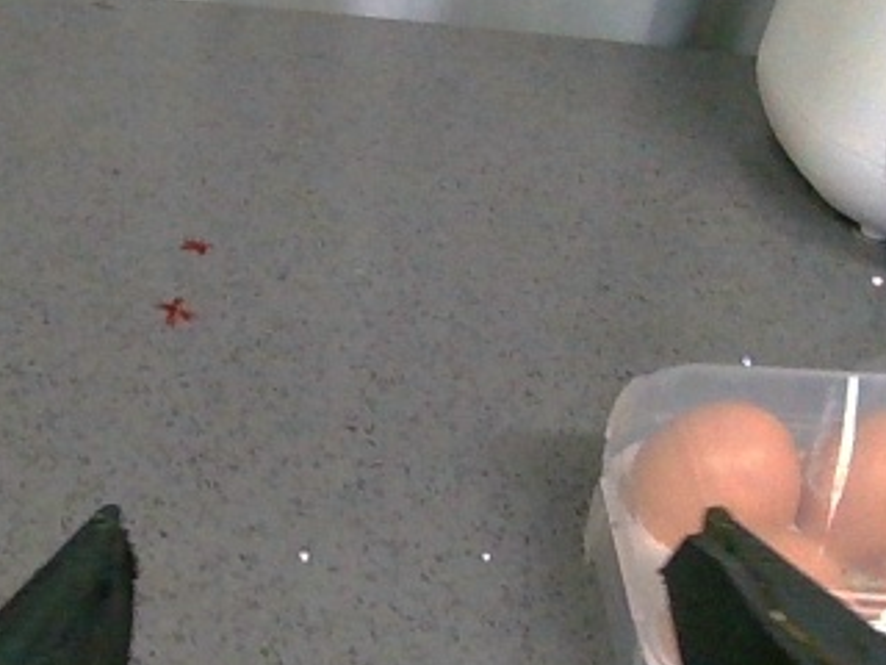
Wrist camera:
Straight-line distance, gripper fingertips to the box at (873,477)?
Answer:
About 226 millimeters straight-line.
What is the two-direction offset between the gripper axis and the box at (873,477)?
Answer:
Go 138 millimeters right and 106 millimeters down.
